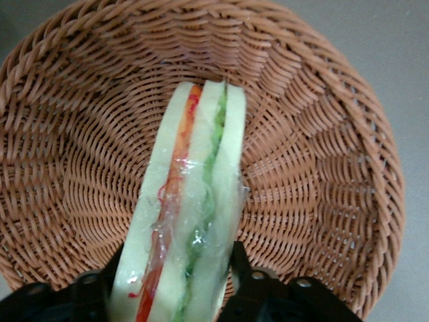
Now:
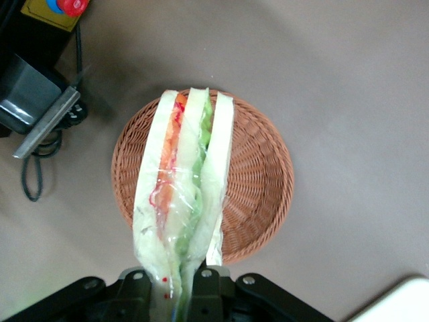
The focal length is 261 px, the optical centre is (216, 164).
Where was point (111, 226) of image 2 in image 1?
out of view
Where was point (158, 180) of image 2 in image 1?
moved
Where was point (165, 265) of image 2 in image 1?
moved
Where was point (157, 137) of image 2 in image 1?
moved
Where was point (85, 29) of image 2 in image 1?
out of view
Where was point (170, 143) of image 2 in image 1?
moved
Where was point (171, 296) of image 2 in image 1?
moved
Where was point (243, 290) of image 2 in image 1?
on the gripper
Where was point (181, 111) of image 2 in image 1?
moved
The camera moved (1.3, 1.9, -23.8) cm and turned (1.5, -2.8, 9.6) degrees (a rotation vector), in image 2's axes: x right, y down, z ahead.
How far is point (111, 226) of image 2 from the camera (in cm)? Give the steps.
Same point in image 1: out of view, so can't triangulate
Estimated depth: about 51.4 cm
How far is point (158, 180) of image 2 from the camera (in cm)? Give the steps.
Same point in image 1: it moved, so can't triangulate
Estimated depth: about 13.0 cm
